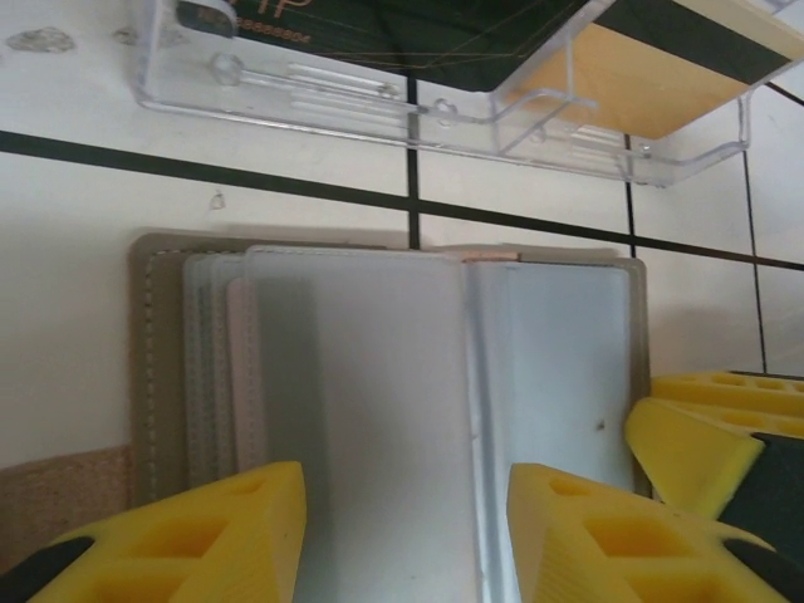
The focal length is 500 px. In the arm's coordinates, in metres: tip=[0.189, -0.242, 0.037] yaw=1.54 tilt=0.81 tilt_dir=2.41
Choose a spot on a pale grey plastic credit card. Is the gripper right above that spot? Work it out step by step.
Pale grey plastic credit card: at (358, 377)
Spot straight below the gripper: (358, 468)
Offset right in the image ≈ -0.001 m
Offset up in the image ≈ 0.020 m
Image right, in the arm's axes = (cos(yaw), sin(yaw)) = (cos(1.54), sin(1.54)) = (0.031, 1.000)
Image up, in the arm's axes = (-sin(yaw), cos(yaw)) = (-1.000, 0.031)
Move = offset right × image right + offset up × image up = -0.001 × (0.031, 1.000) + 0.020 × (-1.000, 0.031) = (-0.020, 0.000) m
Target = tip + move = (0.189, -0.242) + (-0.020, 0.000) = (0.169, -0.242) m
Length of the move = √((-0.020)² + 0.000²) = 0.02000 m
Lined up (within 0.02 m)? 0.02000 ≥ 0.02, so no
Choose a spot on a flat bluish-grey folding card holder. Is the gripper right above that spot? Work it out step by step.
Flat bluish-grey folding card holder: at (553, 364)
Spot straight below the gripper: (358, 468)
Offset right in the image ≈ 0.065 m
Offset up in the image ≈ 0.022 m
Image right, in the arm's axes = (cos(yaw), sin(yaw)) = (cos(1.54), sin(1.54)) = (0.031, 1.000)
Image up, in the arm's axes = (-sin(yaw), cos(yaw)) = (-1.000, 0.031)
Move = offset right × image right + offset up × image up = 0.065 × (0.031, 1.000) + 0.022 × (-1.000, 0.031) = (-0.020, 0.066) m
Target = tip + move = (0.189, -0.242) + (-0.020, 0.066) = (0.169, -0.176) m
Length of the move = √((-0.020)² + 0.066²) = 0.069 m
Lined up (within 0.02 m)? 0.069 ≥ 0.02, so no
